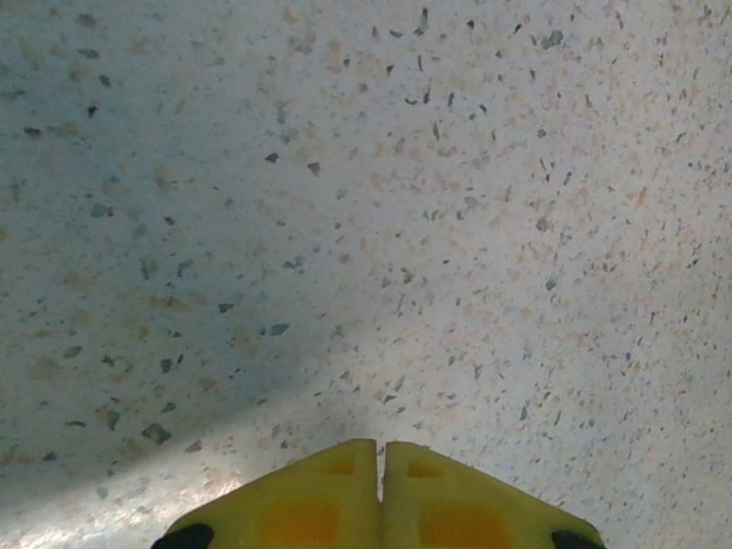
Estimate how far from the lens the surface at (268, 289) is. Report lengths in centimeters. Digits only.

10.1

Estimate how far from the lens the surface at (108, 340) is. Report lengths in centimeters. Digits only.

8.7

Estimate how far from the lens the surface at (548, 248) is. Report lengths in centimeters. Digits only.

14.0

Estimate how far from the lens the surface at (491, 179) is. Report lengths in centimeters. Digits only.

12.4

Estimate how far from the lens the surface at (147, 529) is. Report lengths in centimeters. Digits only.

9.8

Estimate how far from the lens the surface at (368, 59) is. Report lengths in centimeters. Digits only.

10.2

